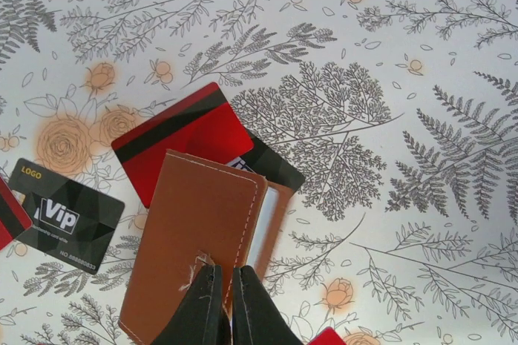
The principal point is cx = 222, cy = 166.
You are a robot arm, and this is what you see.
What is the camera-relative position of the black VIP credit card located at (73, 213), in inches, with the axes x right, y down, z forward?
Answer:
(-4.1, 1.3, 8.8)
